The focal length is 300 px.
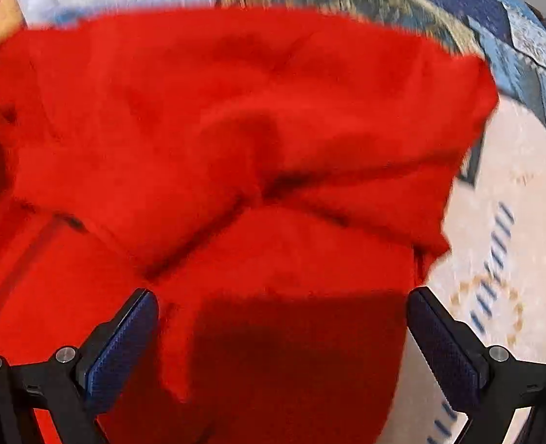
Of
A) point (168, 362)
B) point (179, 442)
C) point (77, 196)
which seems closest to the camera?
point (179, 442)

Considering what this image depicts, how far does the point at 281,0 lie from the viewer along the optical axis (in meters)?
0.194

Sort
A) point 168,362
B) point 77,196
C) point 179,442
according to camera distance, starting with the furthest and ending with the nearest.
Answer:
point 77,196 > point 168,362 > point 179,442

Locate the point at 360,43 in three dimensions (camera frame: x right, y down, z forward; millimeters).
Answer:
(56, -115, 162)

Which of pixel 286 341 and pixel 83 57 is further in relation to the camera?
pixel 83 57

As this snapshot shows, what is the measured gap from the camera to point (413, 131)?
0.431ft

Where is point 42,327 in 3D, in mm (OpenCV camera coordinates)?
(-141, 68, 134)

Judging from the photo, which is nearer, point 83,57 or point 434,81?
point 434,81

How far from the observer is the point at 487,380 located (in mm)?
53

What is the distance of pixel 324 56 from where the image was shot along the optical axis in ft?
0.542

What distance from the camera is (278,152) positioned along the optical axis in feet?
0.439

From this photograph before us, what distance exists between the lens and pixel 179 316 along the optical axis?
13.6 cm

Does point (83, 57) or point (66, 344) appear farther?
point (83, 57)

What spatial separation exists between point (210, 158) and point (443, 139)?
0.117 meters

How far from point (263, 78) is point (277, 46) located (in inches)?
0.97

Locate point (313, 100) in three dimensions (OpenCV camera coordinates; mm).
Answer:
(21, -64, 147)

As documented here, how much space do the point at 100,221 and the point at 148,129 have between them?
7.5cm

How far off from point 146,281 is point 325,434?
4.50 inches

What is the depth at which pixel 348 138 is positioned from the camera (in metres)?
0.127

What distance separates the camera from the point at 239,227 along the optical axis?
0.153m

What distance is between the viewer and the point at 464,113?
134mm

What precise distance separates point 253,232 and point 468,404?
0.397 ft

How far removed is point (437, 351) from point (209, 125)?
0.135 metres
